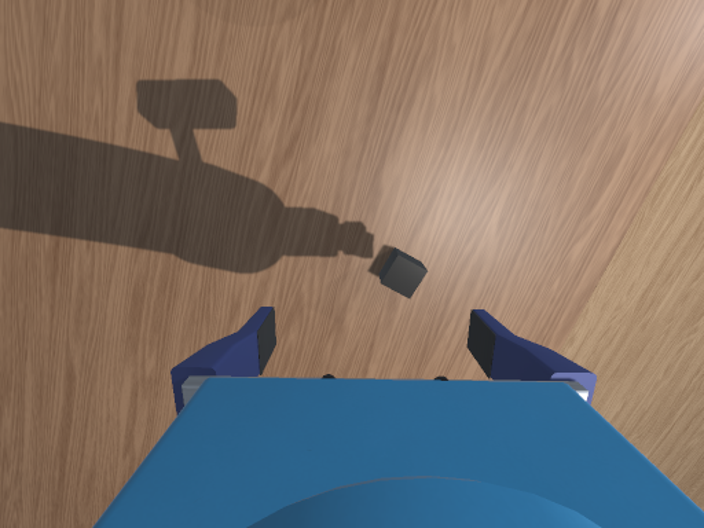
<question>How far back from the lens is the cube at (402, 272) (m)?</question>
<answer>I'd estimate 0.266 meters.</answer>
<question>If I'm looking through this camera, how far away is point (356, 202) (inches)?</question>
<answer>Roughly 11.0 inches.</answer>
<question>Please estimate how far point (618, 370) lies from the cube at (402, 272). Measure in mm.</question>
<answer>1267 millimeters or so.</answer>
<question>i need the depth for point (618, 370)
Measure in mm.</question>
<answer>I'd estimate 1098 millimeters.</answer>
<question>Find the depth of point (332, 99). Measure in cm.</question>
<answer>Close to 25.8 centimeters.</answer>
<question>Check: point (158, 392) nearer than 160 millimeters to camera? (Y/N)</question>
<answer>N</answer>
